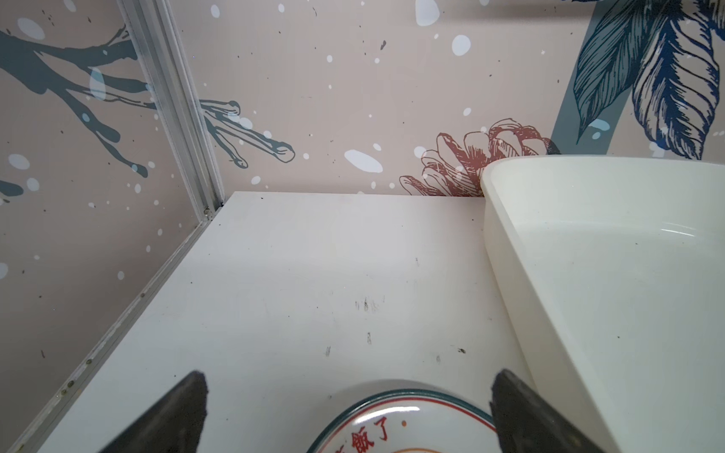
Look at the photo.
(1) What distance separates the spot at pixel 258,451 from the camera? No need to be exact. Answer in a sentence.
Solution: In camera coordinates, the spot at pixel 258,451 has a depth of 20cm.
(2) What distance separates the spot at pixel 624,320 from the camera? No need to be exact. Answer in a sentence.
Solution: In camera coordinates, the spot at pixel 624,320 has a depth of 28cm.
(3) What distance separates the spot at pixel 325,254 from the camera? No need to be exact. Answer in a sentence.
Solution: In camera coordinates, the spot at pixel 325,254 has a depth of 36cm.
